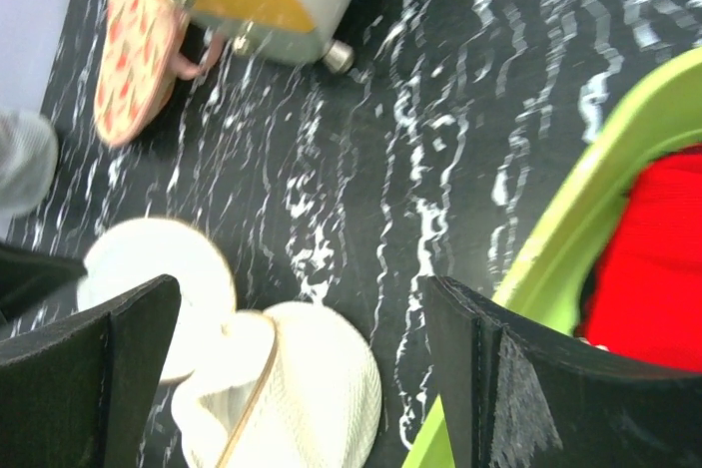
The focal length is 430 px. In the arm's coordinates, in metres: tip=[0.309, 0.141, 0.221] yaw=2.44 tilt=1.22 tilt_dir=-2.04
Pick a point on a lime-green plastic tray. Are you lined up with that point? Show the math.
Lime-green plastic tray: at (683, 104)
Spot straight below the gripper: (457, 319)
Error right in the picture: about 0.145 m
Error up in the picture: about 0.101 m
Picture right, in the arm's axes = (cos(yaw), sin(yaw)) = (cos(2.44), sin(2.44)) = (-0.764, 0.645)
Picture up, in the arm's axes = (-sin(yaw), cos(yaw)) = (-0.645, -0.764)
Move = error right * picture right + error up * picture up = 0.145 * (-0.764, 0.645) + 0.101 * (-0.645, -0.764) = (-0.176, 0.016) m
Goal = tip + move = (0.309, 0.141) + (-0.176, 0.016) = (0.133, 0.157) m
Length of the move = sqrt((-0.176)^2 + 0.016^2) = 0.177 m
Lined up (within 0.02 m)? 0.177 >= 0.02, so no
